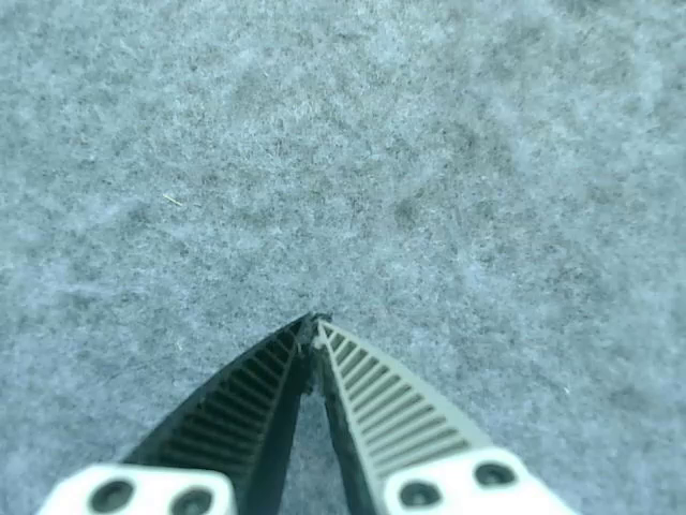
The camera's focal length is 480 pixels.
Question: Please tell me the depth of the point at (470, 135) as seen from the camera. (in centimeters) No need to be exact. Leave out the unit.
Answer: 14

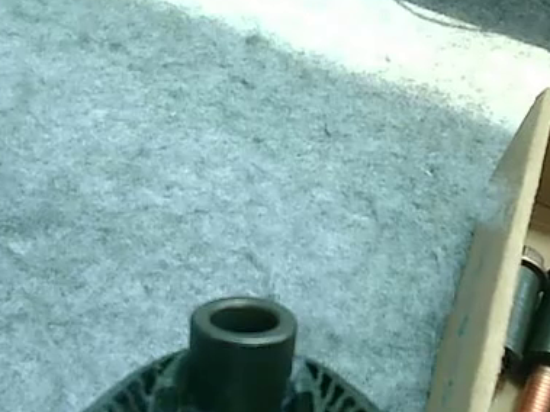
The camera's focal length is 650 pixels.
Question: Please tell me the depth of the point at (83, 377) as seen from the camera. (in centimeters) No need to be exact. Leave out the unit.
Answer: 19

